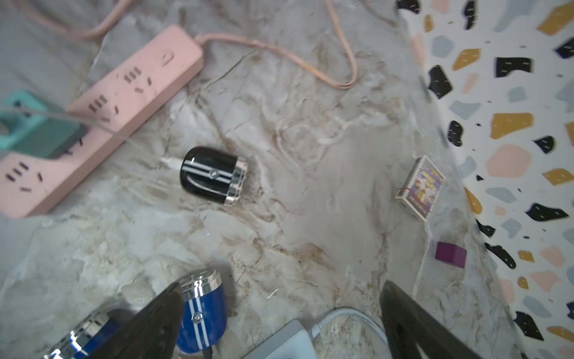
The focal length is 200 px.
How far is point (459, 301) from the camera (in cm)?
36.1
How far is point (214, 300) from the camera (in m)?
0.211
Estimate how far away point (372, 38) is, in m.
0.345
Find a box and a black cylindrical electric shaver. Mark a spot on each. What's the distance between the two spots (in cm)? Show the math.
Box: pixel (417, 195), depth ≈ 32.6 cm
Black cylindrical electric shaver: pixel (212, 172), depth ≈ 22.2 cm
Offset across the image ≈ 29.9 cm
Depth offset = 32.6 - 22.2 = 10.4 cm
Distance = √(offset across the image² + depth offset²) = √(29.9² + 10.4²) = 31.7 cm
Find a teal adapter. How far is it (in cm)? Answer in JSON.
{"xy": [46, 137], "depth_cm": 16.1}
